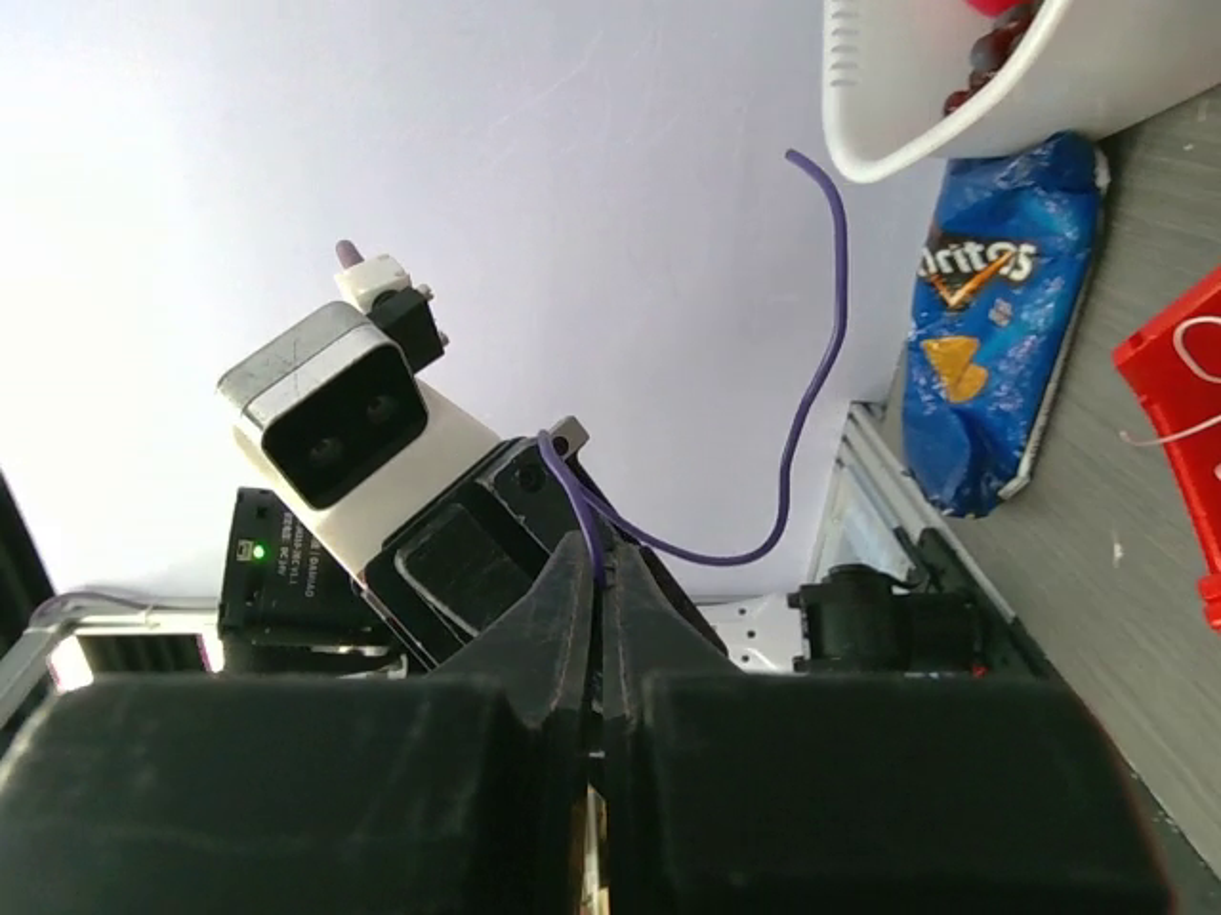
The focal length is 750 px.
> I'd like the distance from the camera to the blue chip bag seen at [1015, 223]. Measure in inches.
19.2 inches from the camera.
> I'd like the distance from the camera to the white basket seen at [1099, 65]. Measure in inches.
13.1 inches from the camera.
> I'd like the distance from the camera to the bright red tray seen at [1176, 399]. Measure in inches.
14.0 inches from the camera.
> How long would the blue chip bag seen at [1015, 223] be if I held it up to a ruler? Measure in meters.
That's around 0.250 meters.
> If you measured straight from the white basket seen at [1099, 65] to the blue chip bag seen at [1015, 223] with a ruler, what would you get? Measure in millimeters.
About 164 millimeters apart.
